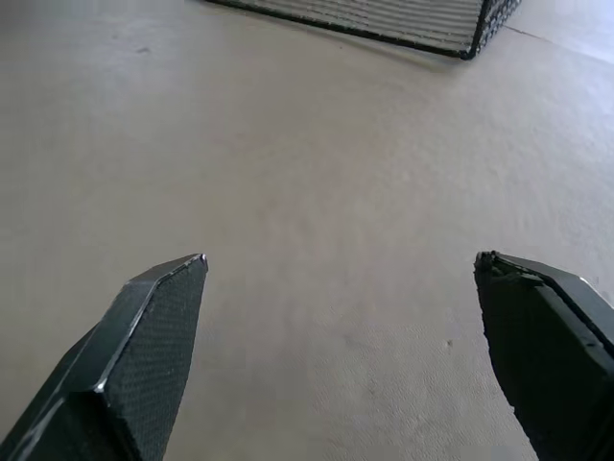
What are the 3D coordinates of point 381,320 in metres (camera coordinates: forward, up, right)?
(0.120, -0.028, 0.025)

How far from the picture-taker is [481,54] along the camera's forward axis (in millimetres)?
232

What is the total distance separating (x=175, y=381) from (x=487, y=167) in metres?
0.15

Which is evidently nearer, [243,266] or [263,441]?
[263,441]

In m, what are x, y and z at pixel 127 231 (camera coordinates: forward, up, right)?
(0.137, 0.000, -0.064)

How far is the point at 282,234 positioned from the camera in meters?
0.14

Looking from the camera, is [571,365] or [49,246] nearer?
[571,365]

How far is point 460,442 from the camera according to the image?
3.80 inches

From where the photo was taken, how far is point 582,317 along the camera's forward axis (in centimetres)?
6.4

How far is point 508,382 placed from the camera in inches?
3.18

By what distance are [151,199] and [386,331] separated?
101 mm

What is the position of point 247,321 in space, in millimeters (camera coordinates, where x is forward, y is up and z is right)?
(119, -28, -18)

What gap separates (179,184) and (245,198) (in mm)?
28

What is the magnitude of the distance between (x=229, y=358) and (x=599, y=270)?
0.415 ft

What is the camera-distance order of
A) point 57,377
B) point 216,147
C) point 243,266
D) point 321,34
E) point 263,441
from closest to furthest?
point 57,377 → point 263,441 → point 243,266 → point 216,147 → point 321,34

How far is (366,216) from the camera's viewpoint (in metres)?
0.15

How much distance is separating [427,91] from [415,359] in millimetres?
150

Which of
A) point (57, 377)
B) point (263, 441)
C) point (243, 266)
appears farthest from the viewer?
point (243, 266)

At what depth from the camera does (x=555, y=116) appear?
188 mm

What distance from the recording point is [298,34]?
0.25 meters

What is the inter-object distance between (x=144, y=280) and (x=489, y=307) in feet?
0.26

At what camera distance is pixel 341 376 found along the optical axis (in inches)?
4.28

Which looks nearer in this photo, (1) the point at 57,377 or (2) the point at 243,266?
(1) the point at 57,377
